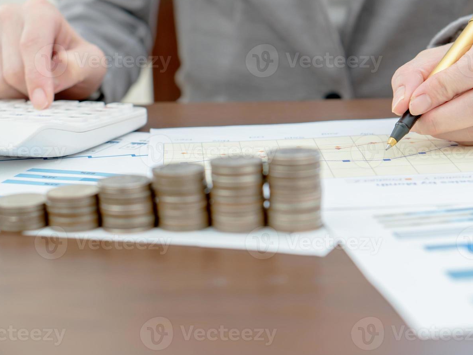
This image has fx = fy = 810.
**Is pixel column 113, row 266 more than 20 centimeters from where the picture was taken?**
yes

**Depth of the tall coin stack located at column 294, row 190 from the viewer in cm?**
The tall coin stack located at column 294, row 190 sits about 36 centimeters away.

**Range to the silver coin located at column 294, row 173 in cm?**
About 36 centimeters from the camera.

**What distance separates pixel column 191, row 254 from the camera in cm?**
I'd say 35 centimeters.

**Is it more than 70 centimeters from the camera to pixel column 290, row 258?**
no

